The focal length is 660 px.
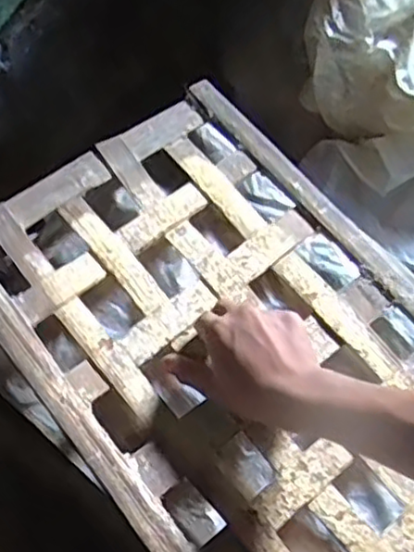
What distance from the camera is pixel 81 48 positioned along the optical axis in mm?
891

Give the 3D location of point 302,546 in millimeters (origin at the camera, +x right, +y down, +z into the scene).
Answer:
(80, 226, 526)

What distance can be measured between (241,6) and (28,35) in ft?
0.875

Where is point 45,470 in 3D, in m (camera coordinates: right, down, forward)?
(-0.192, 0.231, 0.759)

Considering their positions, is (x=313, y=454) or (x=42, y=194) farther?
(x=42, y=194)

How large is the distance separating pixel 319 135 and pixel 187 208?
285mm

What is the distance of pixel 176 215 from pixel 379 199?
33.4cm

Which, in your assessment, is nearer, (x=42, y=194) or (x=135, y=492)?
(x=135, y=492)

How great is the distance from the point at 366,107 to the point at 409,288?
11.49 inches

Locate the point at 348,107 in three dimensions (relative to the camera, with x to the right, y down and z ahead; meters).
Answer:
(0.166, -0.193, 0.817)

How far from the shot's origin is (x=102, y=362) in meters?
0.541

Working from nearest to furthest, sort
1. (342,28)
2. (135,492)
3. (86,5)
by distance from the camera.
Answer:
1. (135,492)
2. (342,28)
3. (86,5)

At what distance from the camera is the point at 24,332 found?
54.4 cm

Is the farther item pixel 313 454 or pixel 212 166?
pixel 212 166

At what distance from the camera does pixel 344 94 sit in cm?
81.2

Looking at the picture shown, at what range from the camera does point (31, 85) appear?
85.9cm

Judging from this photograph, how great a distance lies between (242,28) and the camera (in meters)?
0.901

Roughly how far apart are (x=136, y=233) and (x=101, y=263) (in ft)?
0.152

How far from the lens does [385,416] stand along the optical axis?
0.395m

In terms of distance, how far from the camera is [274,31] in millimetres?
885

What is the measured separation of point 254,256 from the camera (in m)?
0.608

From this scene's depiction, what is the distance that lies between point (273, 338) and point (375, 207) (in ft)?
1.375

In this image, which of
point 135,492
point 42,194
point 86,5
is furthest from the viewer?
point 86,5
